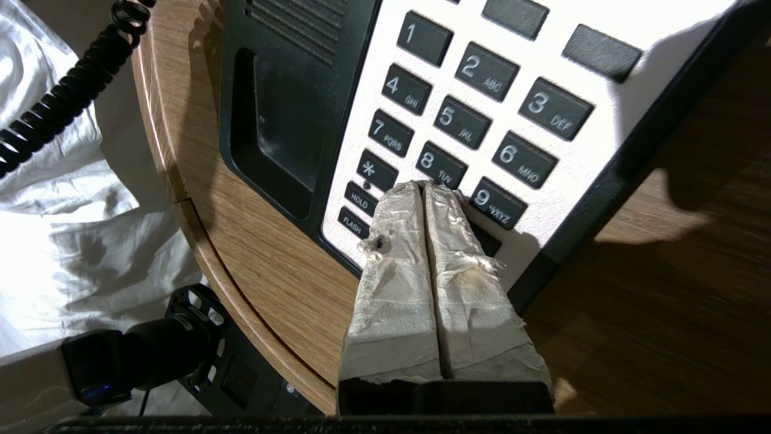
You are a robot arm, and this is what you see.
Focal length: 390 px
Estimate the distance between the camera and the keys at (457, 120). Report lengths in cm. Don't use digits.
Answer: Eleven centimetres
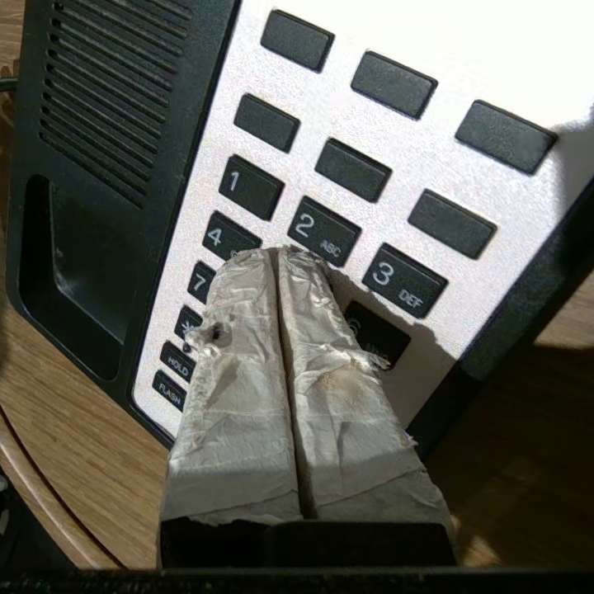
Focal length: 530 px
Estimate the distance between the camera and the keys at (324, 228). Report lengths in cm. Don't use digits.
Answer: Eleven centimetres
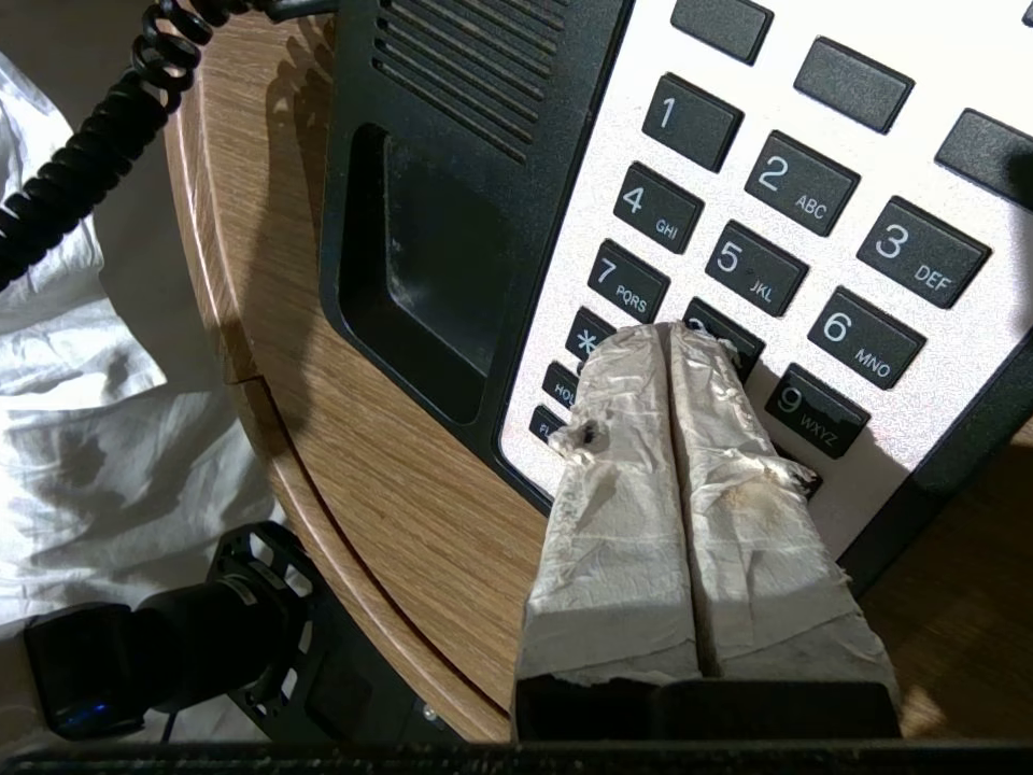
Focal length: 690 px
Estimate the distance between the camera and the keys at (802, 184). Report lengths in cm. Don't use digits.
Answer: Ten centimetres
